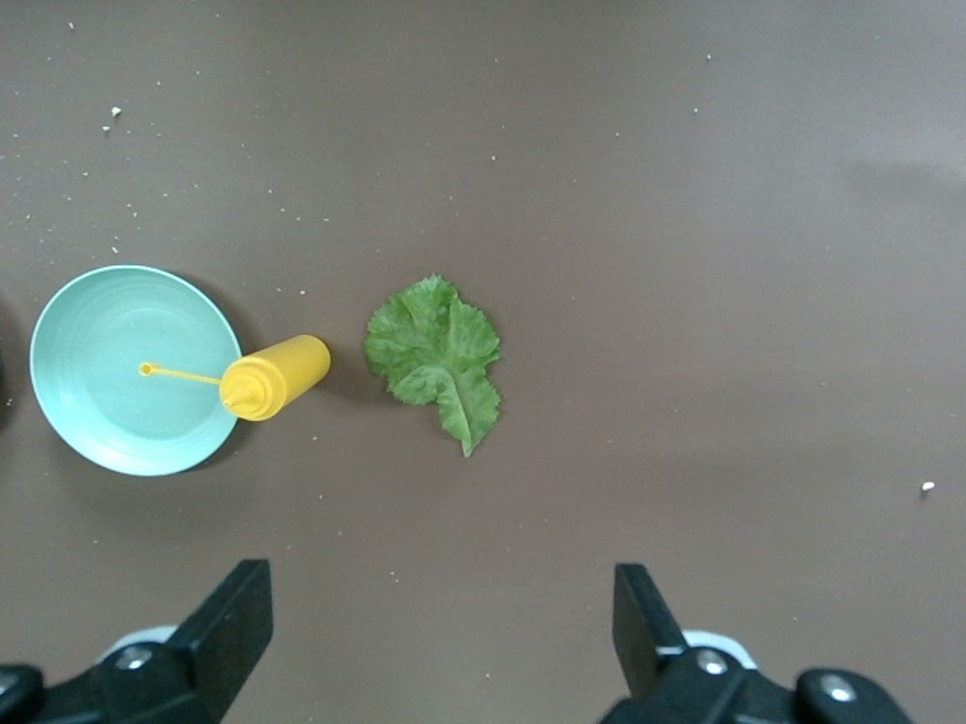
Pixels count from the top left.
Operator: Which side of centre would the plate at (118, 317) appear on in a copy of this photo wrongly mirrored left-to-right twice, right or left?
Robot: Left.
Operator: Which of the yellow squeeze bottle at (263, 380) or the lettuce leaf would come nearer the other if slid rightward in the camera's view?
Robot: The yellow squeeze bottle.
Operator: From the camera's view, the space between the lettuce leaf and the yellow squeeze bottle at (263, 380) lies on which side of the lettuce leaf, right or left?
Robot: Left.
